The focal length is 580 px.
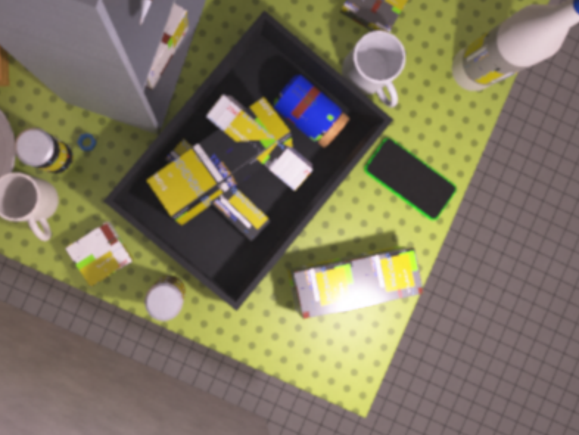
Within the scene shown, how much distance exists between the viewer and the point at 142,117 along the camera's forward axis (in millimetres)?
793

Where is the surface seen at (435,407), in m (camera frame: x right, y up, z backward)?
(0.417, -0.548, -1.716)

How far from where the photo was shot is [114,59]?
508 millimetres

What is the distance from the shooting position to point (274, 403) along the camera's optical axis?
1647 millimetres

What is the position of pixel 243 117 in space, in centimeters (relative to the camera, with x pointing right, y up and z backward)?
(-6.8, 14.8, -85.0)

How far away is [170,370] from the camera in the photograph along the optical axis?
1.604 metres

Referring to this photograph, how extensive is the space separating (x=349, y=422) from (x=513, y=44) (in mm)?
1197

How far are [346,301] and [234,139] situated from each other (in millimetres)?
299

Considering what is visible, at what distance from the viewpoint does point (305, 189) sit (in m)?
0.957

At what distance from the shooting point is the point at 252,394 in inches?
64.47

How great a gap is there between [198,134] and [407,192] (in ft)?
1.175

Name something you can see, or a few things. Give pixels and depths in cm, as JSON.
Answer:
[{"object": "can", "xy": [43, 151], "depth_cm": 77.0}, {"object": "jar", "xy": [310, 111], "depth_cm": 89.4}, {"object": "box", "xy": [215, 165], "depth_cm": 85.1}]

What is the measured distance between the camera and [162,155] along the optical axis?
0.923 metres

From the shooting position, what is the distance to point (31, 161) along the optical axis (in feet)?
2.518
